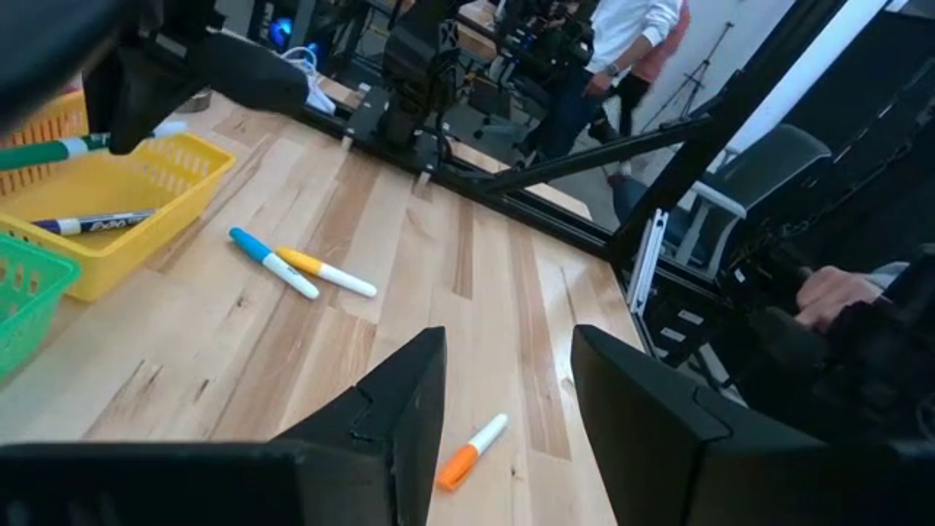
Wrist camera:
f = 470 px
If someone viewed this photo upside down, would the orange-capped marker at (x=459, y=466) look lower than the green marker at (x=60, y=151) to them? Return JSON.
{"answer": "no"}
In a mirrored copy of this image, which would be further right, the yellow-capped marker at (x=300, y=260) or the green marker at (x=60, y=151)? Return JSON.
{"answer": "the green marker"}
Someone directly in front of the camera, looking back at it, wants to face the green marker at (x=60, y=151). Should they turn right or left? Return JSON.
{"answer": "right"}
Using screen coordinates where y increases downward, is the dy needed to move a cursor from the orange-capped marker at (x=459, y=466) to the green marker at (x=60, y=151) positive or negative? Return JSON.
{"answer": "negative"}
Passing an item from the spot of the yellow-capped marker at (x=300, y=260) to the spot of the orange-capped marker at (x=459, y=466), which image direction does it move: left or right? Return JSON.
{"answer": "right"}
